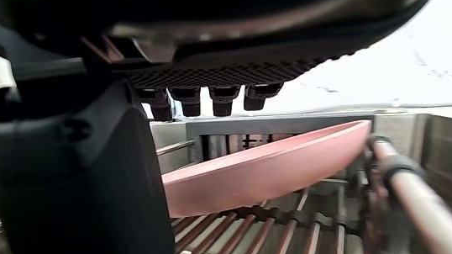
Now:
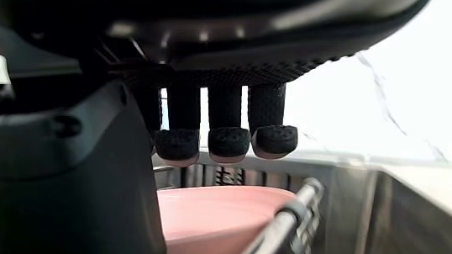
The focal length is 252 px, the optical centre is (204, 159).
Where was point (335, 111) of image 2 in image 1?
[364, 56]
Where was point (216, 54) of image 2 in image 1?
on the gripper
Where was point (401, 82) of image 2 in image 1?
[436, 14]
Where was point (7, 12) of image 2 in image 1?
on the gripper
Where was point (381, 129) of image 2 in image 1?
[417, 70]
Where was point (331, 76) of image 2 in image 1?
hidden
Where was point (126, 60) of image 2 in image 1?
on the gripper
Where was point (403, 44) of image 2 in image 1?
out of view
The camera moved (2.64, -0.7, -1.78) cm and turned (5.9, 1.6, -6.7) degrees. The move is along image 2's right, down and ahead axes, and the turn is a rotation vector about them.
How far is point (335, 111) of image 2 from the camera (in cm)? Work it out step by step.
Match in image 1: (364, 56)
Lens distortion: small
Corrected for the turn = (364, 56) rotated by (-5.9, -1.6, 6.7) degrees = (358, 104)
Disparity in x = 358 - 335 = 23 px
Pixels from centre = 358 - 204 = 154 px
Depth = (focal length · move right - pixels from centre · move ahead) / disparity = (252 · 2.64 - 154 · (-1.78)) / 23 = (665.28 - (-274.12)) / 23 = 939.4 / 23 = 40.8 cm
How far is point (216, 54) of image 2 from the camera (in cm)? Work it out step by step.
Match in image 1: it moves with the camera, so can't triangulate
Estimated depth ≈ 6.0 cm
